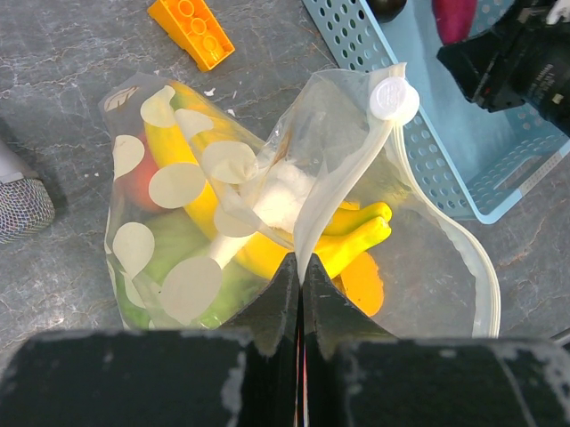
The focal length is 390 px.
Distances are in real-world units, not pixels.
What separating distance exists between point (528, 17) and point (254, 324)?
0.320 metres

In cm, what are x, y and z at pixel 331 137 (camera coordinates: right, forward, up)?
(2.0, 16.1, 3.2)

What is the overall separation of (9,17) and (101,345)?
363mm

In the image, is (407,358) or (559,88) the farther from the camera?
(559,88)

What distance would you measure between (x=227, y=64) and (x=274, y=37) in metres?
0.058

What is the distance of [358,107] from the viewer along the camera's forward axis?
152mm

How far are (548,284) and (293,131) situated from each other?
1.580 ft

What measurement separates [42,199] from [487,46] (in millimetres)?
375

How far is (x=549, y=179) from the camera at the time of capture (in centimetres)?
50.4

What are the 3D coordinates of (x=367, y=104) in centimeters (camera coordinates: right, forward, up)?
(3.1, 14.5, 4.1)

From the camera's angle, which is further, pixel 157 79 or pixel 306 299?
pixel 157 79

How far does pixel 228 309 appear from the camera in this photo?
0.198 meters

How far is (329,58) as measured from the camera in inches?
15.53

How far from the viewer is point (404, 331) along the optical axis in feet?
1.315

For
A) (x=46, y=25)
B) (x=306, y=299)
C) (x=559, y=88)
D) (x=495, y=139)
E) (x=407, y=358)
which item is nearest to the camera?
(x=407, y=358)

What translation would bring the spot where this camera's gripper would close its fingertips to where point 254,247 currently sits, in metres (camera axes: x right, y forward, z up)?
(-0.023, 0.053, 0.001)

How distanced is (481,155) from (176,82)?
1.170ft

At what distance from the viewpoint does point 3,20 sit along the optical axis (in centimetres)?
29.8

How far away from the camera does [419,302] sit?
16.11 inches

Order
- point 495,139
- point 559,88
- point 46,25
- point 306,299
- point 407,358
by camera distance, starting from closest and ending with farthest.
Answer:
1. point 407,358
2. point 306,299
3. point 559,88
4. point 46,25
5. point 495,139

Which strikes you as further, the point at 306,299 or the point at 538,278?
the point at 538,278

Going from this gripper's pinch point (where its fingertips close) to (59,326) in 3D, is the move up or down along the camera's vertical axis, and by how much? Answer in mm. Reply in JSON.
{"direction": "down", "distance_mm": 66}

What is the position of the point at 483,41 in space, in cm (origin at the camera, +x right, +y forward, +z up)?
(17.8, 33.4, 15.5)

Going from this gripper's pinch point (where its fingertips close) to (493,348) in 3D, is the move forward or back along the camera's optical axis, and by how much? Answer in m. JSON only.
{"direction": "back", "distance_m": 0.117}

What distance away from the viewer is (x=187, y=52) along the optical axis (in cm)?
34.4

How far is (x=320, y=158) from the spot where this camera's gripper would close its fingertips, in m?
0.045

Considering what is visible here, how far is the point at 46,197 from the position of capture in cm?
27.1
